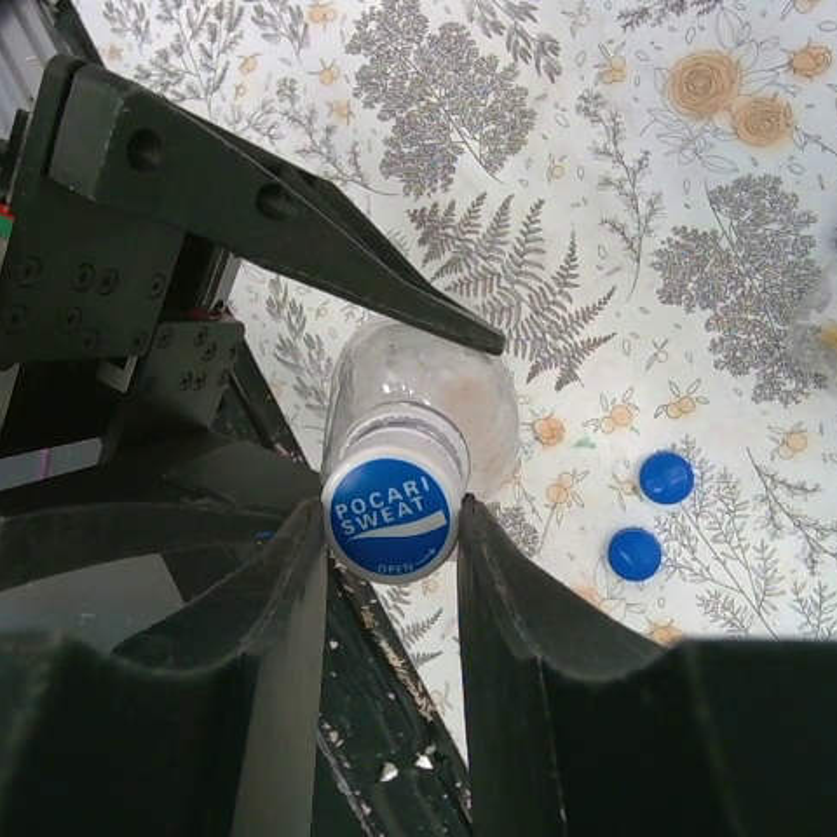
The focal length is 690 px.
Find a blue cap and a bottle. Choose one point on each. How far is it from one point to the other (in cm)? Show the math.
Blue cap: at (633, 548), depth: about 39.8 cm
Bottle: at (424, 414), depth: about 16.4 cm
Difference in the image plane: about 14.9 cm
Depth difference = 39.8 - 16.4 = 23.4 cm
Straight-line distance = sqrt(difference in the image plane^2 + depth difference^2) = sqrt(14.9^2 + 23.4^2) = 27.7 cm
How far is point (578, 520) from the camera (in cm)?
41.8
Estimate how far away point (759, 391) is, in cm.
38.5
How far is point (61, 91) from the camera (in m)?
0.12
